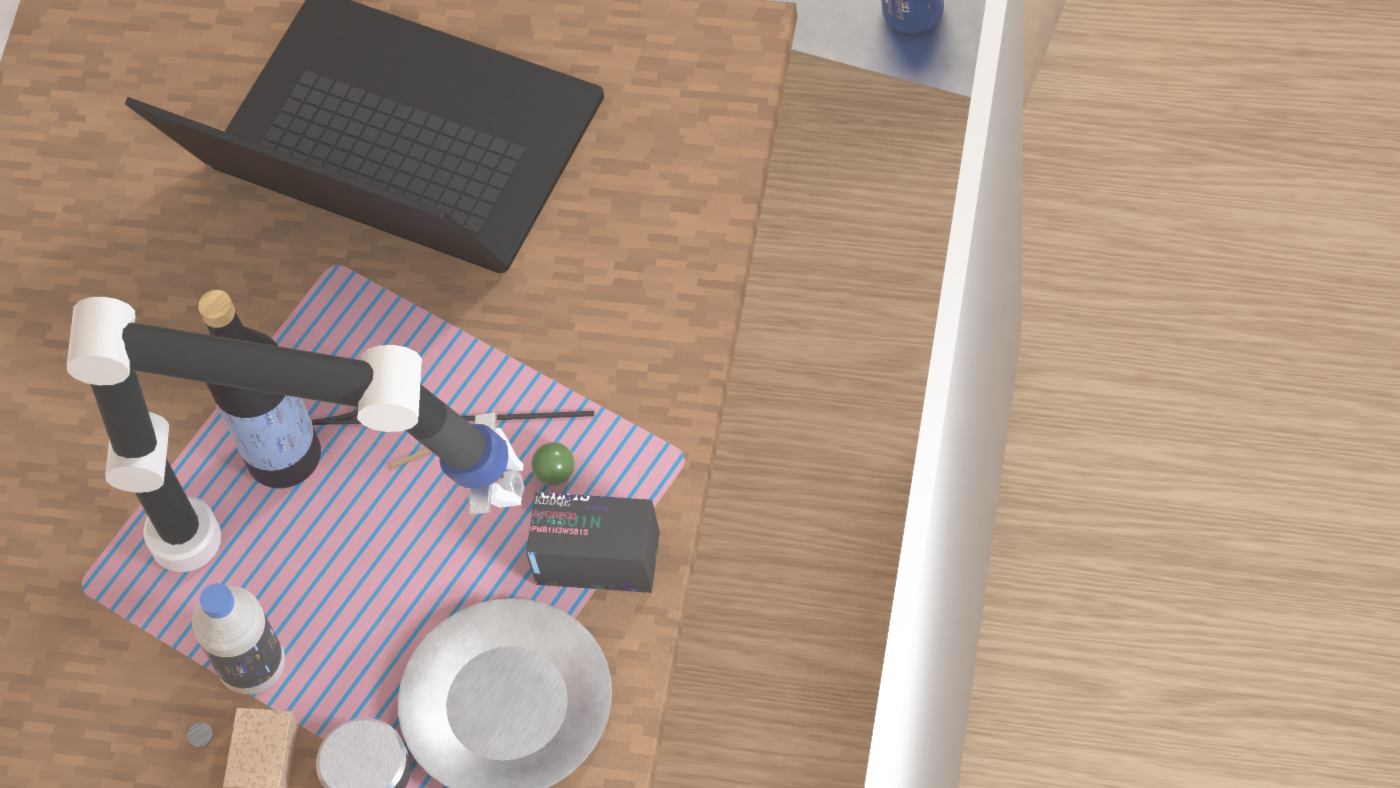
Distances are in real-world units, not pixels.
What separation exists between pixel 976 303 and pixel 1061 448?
2.545ft

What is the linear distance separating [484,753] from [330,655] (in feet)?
0.615

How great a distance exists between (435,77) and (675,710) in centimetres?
84.8

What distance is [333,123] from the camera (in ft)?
10.571

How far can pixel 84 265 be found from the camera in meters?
3.182

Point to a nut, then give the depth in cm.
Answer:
(512, 483), 289.3 cm

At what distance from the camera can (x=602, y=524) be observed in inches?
114.33

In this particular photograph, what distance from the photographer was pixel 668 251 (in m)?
3.127

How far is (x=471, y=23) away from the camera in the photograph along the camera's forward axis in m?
3.283

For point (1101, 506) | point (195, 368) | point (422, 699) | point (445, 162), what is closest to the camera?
point (195, 368)

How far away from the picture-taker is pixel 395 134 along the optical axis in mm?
3210

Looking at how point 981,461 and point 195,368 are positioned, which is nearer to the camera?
point 195,368

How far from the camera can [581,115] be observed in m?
3.200

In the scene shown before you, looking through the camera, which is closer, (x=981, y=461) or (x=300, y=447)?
(x=300, y=447)

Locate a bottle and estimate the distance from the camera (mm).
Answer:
(238, 638), 2840 mm

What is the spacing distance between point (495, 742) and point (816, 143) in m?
1.329

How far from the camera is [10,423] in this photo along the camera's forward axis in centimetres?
310.0

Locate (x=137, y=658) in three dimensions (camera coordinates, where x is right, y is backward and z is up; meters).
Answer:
(-0.543, -2.963, -0.255)

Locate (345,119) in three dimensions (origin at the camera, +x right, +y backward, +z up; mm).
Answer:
(-372, -3223, 288)
